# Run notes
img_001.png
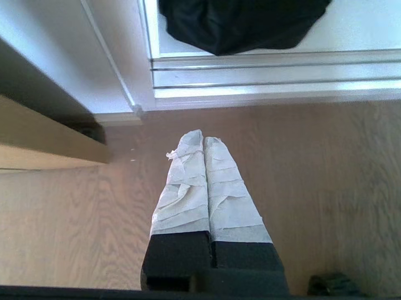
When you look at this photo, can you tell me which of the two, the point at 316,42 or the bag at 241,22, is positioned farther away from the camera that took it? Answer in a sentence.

Between the point at 316,42 and the bag at 241,22, the greater distance from the camera belongs to the point at 316,42.

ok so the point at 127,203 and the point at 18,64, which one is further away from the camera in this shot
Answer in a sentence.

Checking the point at 127,203 against the point at 18,64, the farther from the camera turns out to be the point at 127,203.

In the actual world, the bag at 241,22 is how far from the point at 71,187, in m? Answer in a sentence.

From the bag at 241,22 to the point at 71,187 it is 0.533 m.

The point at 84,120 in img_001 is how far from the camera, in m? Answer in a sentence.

Along the camera's viewing axis, the point at 84,120 in img_001 is 0.601 m out.

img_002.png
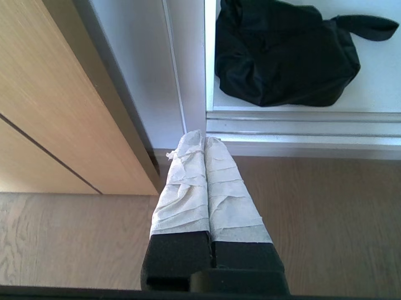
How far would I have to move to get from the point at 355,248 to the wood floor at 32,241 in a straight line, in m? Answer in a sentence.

The point at 355,248 and the wood floor at 32,241 are 0.819 m apart.

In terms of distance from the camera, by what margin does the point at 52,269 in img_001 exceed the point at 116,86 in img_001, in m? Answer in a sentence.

The camera's distance to the point at 52,269 in img_001 is greater than its distance to the point at 116,86 in img_001 by 0.162 m.

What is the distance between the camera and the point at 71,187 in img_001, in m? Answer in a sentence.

The camera is separated from the point at 71,187 in img_001 by 0.631 m.

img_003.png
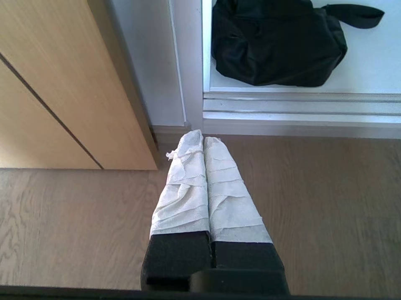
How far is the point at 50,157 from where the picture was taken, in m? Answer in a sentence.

The distance between the lens and the point at 50,157 is 0.667 m.

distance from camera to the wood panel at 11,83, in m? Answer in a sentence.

The camera depth at the wood panel at 11,83 is 0.400 m.

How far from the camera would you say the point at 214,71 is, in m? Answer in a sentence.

The distance between the camera and the point at 214,71 comes out to 0.790 m.

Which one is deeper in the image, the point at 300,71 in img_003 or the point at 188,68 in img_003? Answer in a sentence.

Looking at the point at 188,68 in img_003 and the point at 300,71 in img_003, the one further back is the point at 300,71 in img_003.

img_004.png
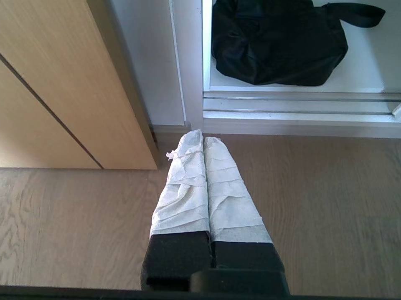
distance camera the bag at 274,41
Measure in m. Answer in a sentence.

The bag at 274,41 sits 0.781 m from the camera.

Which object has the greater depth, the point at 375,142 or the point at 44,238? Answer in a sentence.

Between the point at 375,142 and the point at 44,238, the more distant from the lens is the point at 375,142.

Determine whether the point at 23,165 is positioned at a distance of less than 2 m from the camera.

yes

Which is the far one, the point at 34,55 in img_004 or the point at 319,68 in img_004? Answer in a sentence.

Looking at the point at 34,55 in img_004 and the point at 319,68 in img_004, the one further back is the point at 319,68 in img_004.

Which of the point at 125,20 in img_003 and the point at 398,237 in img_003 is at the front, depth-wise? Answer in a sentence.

Checking the point at 125,20 in img_003 against the point at 398,237 in img_003, the one with less depth is the point at 125,20 in img_003.

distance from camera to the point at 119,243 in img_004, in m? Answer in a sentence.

The camera is separated from the point at 119,243 in img_004 by 0.686 m.

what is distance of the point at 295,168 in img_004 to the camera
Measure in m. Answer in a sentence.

From where the picture was taken, the point at 295,168 in img_004 is about 0.779 m away.

